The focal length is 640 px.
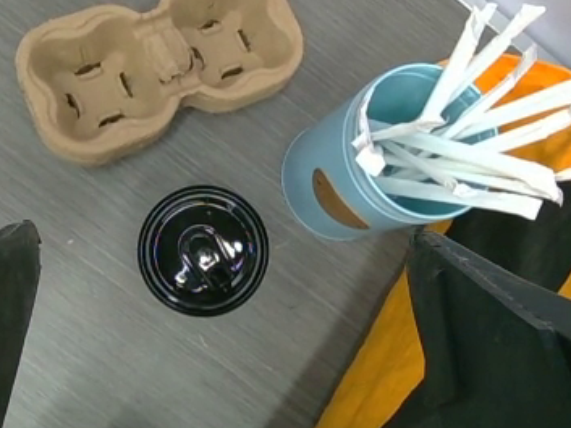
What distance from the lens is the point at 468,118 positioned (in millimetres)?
438

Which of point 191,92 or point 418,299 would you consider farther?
point 191,92

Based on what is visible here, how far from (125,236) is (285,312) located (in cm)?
14.7

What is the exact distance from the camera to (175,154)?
0.524m

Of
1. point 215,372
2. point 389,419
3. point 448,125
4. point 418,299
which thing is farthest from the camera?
point 215,372

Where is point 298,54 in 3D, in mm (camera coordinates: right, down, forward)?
(10, -126, 492)

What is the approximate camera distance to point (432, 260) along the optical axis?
13.4 cm

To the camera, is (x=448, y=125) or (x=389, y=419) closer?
(x=389, y=419)

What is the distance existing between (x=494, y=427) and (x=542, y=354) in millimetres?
23

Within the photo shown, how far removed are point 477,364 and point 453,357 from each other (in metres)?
0.011

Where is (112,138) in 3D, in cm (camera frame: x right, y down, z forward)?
(-12.2, -5.4, 43.7)

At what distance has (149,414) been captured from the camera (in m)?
0.494

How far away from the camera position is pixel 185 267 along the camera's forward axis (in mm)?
443

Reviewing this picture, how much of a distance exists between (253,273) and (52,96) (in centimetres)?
18.8

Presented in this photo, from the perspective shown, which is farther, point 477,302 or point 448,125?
point 448,125

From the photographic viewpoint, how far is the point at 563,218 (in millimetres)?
423

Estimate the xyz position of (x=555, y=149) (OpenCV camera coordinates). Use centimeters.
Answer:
(20.3, -5.0, 49.2)

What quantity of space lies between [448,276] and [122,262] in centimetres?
41.0

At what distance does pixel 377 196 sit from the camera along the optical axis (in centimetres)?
40.8

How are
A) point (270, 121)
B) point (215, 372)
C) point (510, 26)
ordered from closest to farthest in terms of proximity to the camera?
point (510, 26) → point (215, 372) → point (270, 121)

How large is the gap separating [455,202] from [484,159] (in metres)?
0.034

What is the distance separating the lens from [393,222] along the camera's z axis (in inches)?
17.14

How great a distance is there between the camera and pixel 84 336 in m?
0.485
